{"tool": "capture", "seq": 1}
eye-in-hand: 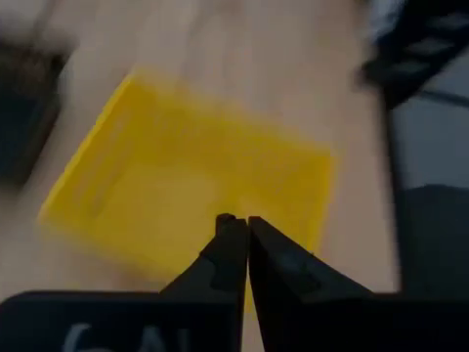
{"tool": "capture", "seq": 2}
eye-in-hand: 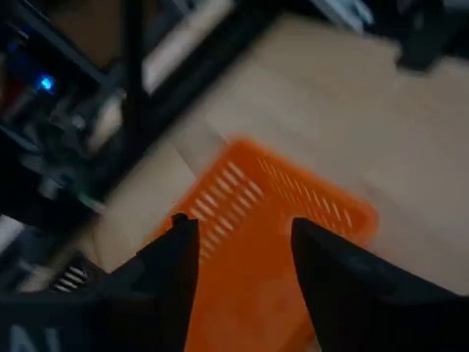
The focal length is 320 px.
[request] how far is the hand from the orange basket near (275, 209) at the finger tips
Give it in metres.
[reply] 0.136m.
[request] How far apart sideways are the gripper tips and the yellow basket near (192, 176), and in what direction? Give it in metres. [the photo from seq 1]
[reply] Left: 0.035m.
